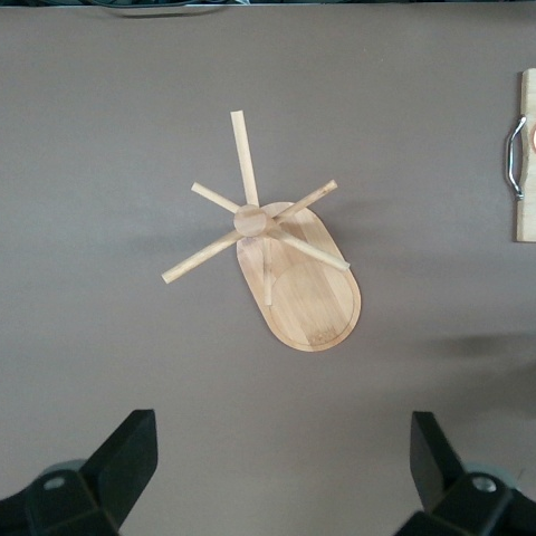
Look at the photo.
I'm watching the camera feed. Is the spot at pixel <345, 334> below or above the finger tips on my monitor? Above.
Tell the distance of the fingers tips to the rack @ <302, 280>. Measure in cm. 45.0 cm.
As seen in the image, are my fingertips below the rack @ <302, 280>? Yes.
